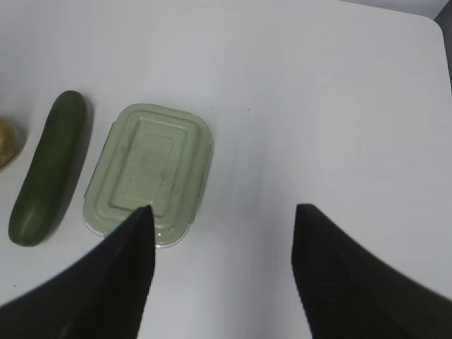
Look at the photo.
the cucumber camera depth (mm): 353
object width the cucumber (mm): 50
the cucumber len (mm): 172
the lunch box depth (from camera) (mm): 343
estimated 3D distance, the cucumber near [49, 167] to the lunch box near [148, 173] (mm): 103
